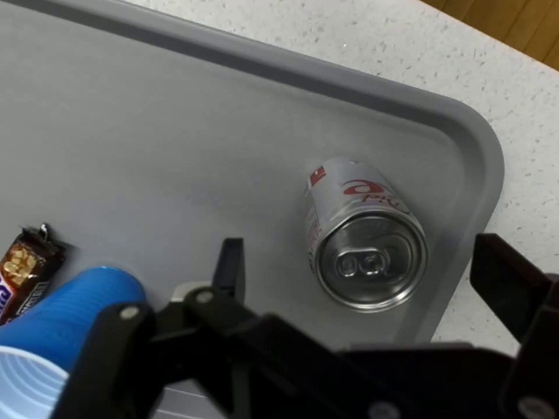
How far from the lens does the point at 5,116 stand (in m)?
0.283

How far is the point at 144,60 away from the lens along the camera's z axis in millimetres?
269

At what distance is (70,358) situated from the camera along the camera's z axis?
8.49 inches

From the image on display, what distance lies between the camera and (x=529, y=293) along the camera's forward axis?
0.403 feet

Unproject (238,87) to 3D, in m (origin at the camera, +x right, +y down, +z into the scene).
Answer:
(-0.027, -0.079, 0.274)

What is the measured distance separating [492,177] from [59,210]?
0.299m

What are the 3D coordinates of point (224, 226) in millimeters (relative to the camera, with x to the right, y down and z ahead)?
(-40, 12, 308)

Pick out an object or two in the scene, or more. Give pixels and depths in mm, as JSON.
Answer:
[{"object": "silver can", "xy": [368, 245], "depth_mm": 196}]

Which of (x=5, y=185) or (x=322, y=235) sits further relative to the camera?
(x=5, y=185)

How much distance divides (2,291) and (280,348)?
29.4 centimetres

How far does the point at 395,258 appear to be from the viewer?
0.198 meters

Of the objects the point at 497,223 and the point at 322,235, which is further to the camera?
the point at 497,223

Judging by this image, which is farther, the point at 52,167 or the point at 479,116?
the point at 52,167

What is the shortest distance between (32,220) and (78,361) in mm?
259

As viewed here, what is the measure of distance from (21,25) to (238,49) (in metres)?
0.138

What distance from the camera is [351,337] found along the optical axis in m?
0.340

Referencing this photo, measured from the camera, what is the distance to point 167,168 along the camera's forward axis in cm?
29.4

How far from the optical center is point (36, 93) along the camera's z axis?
0.278 m
